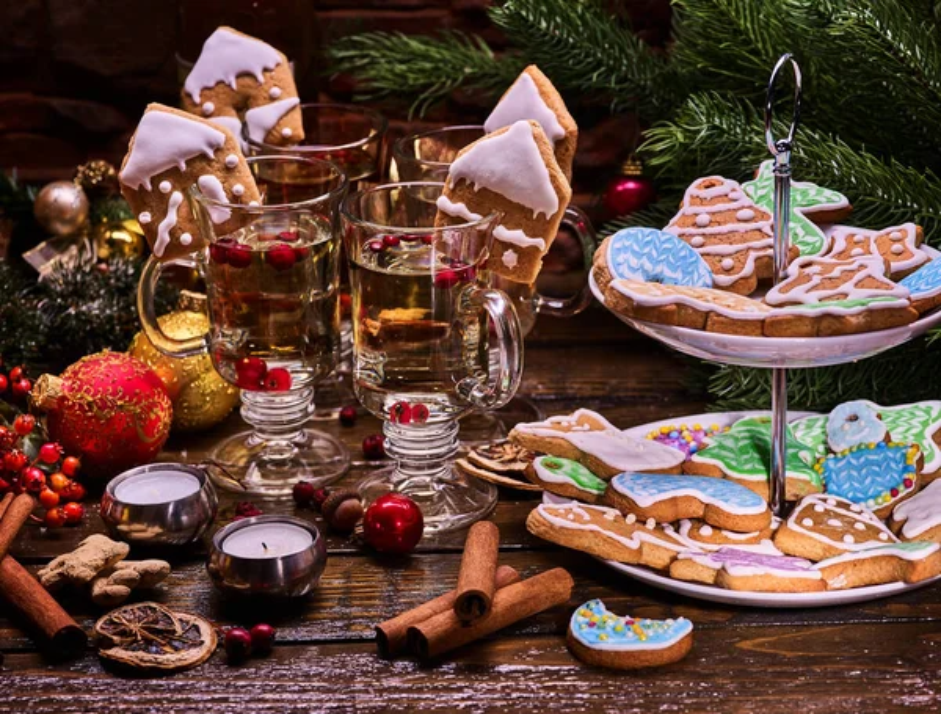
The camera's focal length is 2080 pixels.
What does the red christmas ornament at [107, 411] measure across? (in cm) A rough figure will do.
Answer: 6
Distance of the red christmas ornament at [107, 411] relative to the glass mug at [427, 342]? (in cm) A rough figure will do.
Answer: 16
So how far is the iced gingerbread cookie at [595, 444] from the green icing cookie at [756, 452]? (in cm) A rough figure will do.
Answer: 7
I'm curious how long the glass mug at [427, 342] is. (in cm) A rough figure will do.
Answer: 15
